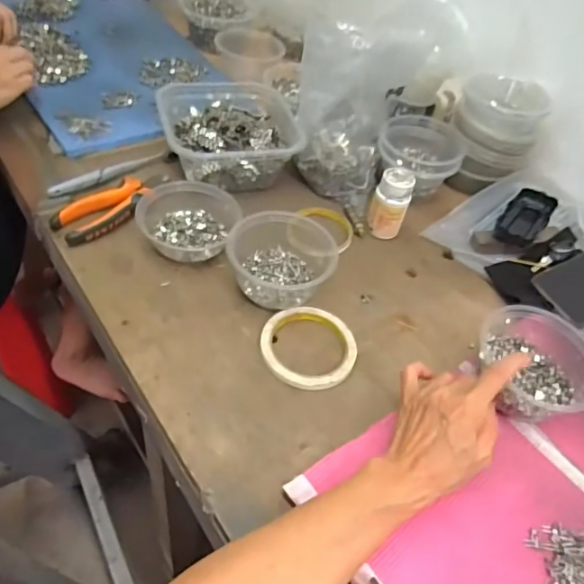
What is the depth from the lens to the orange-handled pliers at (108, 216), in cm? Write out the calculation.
Edges: (52, 230), (168, 177)
Actual size across the view ≈ 15.2 cm
Size in pixels = √((168 - 52)² + (230 - 177)²) = 128 px
Focal length ≈ 510 px
Distance = focal length · actual size / size in pixels = 510 · 15.2 / 128 = 60.6 cm
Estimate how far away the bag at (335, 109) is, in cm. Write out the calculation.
Edges: (342, 22), (334, 198)
Actual size across the view ≈ 22.7 cm
Size in pixels = √((342 - 334)² + (198 - 22)²) = 176 px
Distance = focal length · actual size / size in pixels = 510 · 22.7 / 176 = 65.8 cm
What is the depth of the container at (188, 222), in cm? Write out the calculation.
Edges: (134, 216), (242, 216)
Actual size across the view ≈ 12.6 cm
Size in pixels = 242 - 134 = 108 px
Distance = focal length · actual size / size in pixels = 510 · 12.6 / 108 = 59.5 cm
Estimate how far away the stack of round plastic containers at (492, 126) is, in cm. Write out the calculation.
Edges: (479, 74), (479, 191)
Actual size across the view ≈ 16.5 cm
Size in pixels = 191 - 74 = 117 px
Distance = focal length · actual size / size in pixels = 510 · 16.5 / 117 = 71.9 cm
